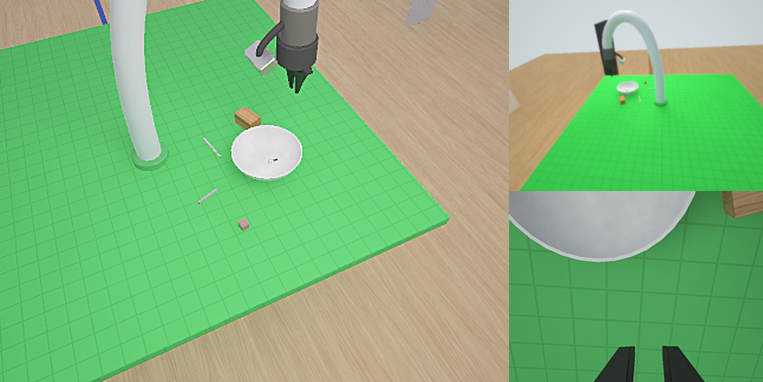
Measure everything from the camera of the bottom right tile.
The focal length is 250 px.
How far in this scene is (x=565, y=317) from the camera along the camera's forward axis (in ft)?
0.98

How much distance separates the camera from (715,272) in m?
0.27

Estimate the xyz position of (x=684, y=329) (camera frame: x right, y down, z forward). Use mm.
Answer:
(59, 52, 299)

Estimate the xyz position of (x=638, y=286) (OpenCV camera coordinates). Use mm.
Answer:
(3, 0, 278)

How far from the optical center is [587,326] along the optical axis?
30.3cm

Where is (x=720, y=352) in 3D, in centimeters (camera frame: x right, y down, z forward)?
(10.9, 8.5, 31.1)

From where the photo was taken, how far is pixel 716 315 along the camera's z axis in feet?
0.95

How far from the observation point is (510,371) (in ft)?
1.10

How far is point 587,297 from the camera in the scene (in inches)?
11.29

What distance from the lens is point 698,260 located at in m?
0.26

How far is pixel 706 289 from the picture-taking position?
0.907 feet

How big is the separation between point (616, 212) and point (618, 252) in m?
0.04

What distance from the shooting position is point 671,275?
0.891ft
